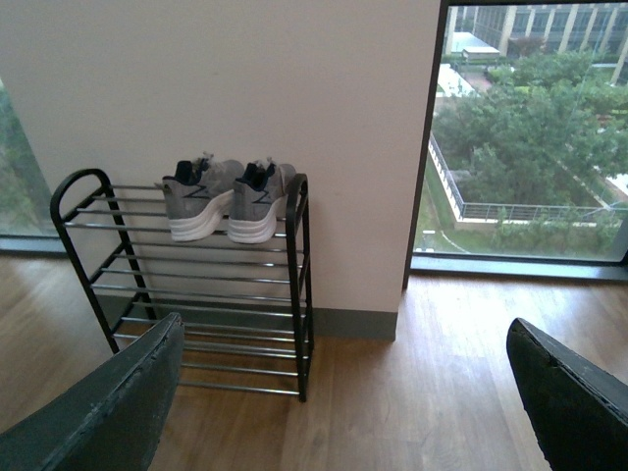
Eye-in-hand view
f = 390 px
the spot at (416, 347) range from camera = 110.3 centimeters
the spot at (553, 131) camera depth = 113.6 centimeters
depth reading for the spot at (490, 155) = 119.4 centimeters
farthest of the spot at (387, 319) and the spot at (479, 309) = the spot at (479, 309)
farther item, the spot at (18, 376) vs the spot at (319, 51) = the spot at (18, 376)
